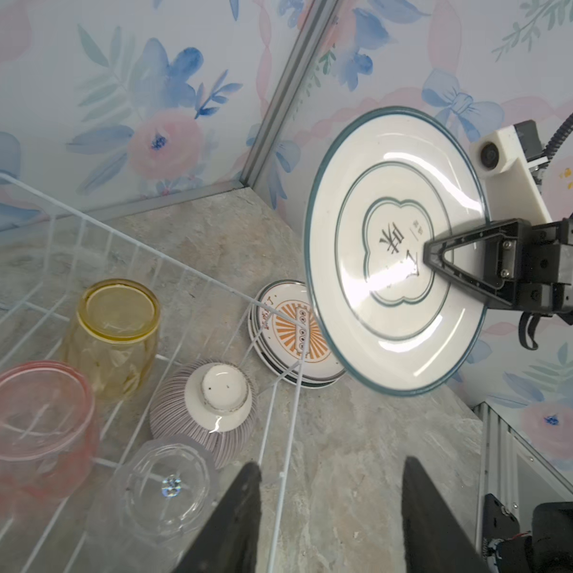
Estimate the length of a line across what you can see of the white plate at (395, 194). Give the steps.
Real size: about 17.7 cm
Edges: (392, 393), (398, 108)
Size in pixels = sqrt((398 - 392)^2 + (393 - 108)^2) = 285 px
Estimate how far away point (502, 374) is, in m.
0.689
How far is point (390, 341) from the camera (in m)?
0.222
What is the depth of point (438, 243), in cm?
23.9
